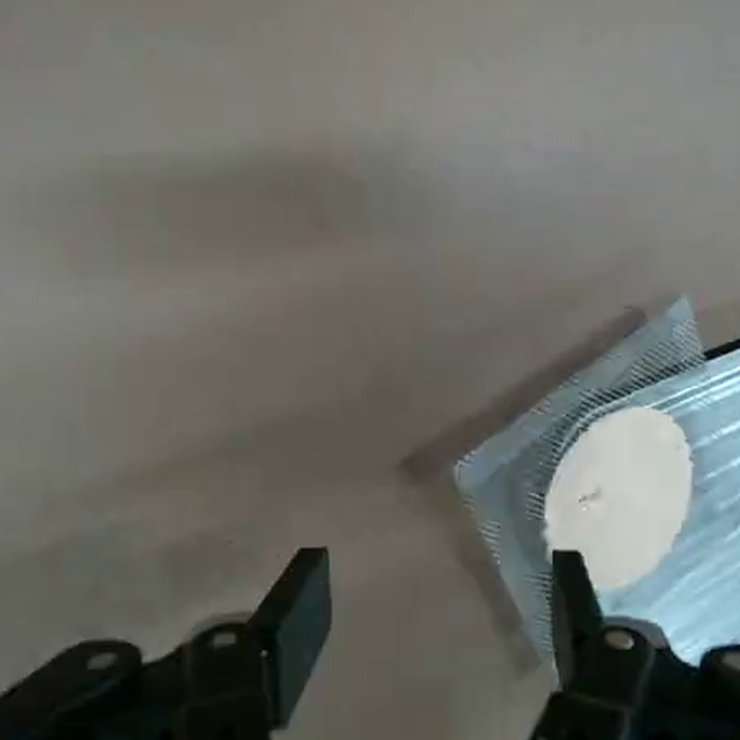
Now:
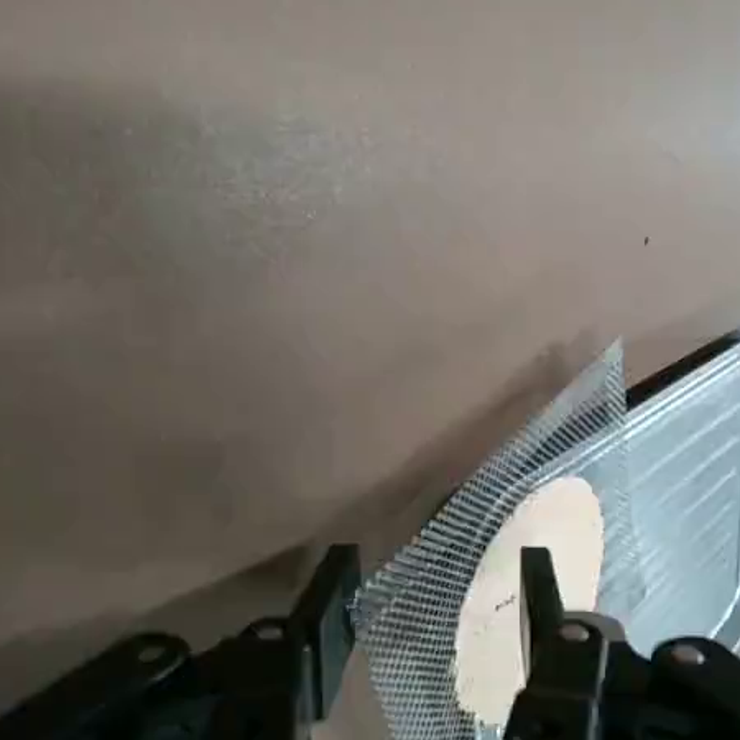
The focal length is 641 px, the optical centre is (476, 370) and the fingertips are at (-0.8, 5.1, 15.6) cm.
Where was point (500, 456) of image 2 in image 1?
[567, 388]
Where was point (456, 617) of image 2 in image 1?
[541, 498]
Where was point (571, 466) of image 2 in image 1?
[648, 398]
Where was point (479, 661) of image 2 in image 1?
[563, 535]
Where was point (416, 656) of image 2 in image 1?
[507, 518]
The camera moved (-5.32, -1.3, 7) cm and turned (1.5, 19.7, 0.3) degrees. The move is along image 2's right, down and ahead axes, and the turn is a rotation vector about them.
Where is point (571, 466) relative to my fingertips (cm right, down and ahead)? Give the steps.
Same point in image 1: (648, 398)
Lens distortion: small
With the camera's turn undone = (648, 398) rotated by (-1.5, -19.7, -0.3) degrees = (424, 414)
Parallax in x = 424 - 571 = -147 px
Pixels from centre = 424 - 476 = -52 px
Depth = (focal length * move right - pixels from centre * move ahead) / parallax = (641 * (-5.32) - (-52) * 7) / (-147) = (-3410.12 - (-364)) / (-147) = -3046.12 / (-147) = 20.7 cm
Right of the camera = (x - centre x) * depth / focal length = (571 - 476) * 20.7 / 641 = 3.1 cm
Down from the camera = (y - centre y) * depth / focal length = (466 - 370) * 20.7 / 641 = 3.1 cm
Offset = (right, down, depth) - fingertips = (3.1, 3.1, 20.7) - (-0.8, 5.1, 15.6) = (3.9, -2.0, 5.1) cm
Is that point where the fingertips would close? no
